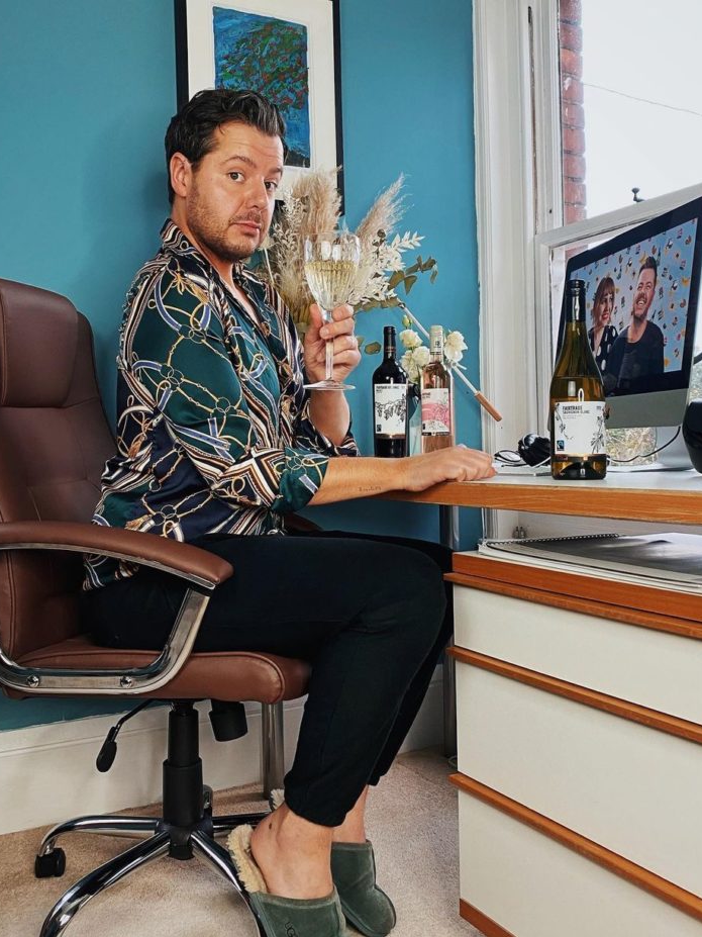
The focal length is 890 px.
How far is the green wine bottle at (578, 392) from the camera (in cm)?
132.8
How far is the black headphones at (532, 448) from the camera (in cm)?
180.3
